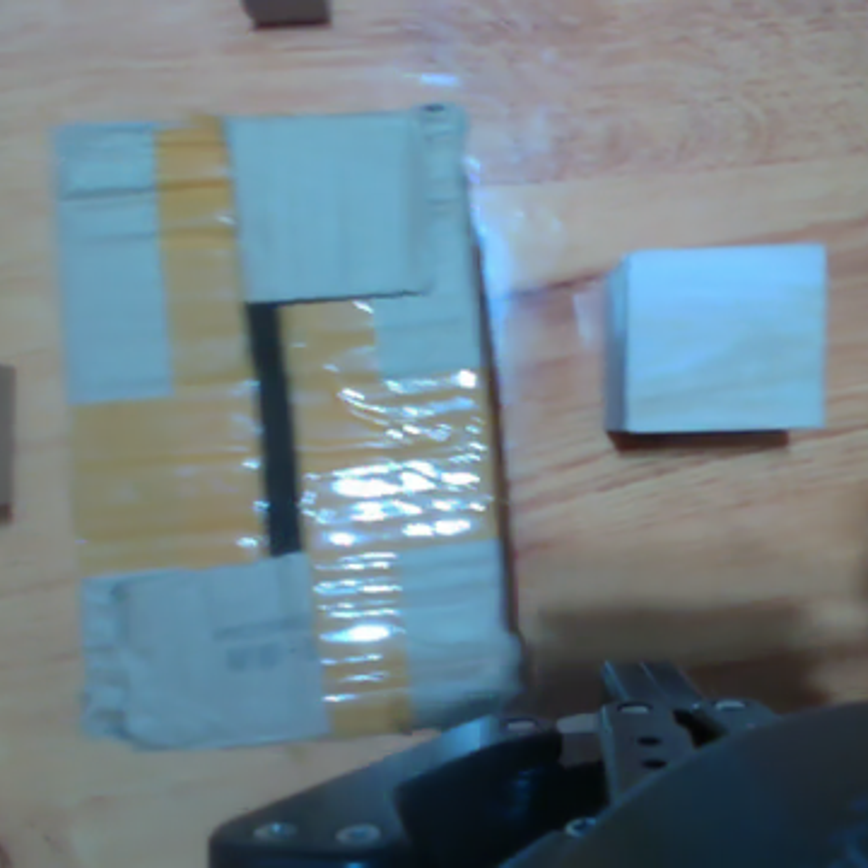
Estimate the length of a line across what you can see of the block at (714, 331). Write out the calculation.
Real size ≈ 5.6 cm
Edges: (714, 249), (714, 432)
Size in pixels = 432 - 249 = 183 px
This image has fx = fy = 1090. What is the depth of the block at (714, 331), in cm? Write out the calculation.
Depth = focal length * real size / size in pixels = 1090 * 5.6 / 183 = 33.4 cm
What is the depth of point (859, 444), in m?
0.396
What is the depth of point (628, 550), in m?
0.398
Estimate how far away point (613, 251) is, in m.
0.397
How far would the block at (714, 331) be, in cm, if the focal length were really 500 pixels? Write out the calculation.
Depth = focal length * real size / size in pixels = 500 * 5.6 / 183 = 15.3 cm
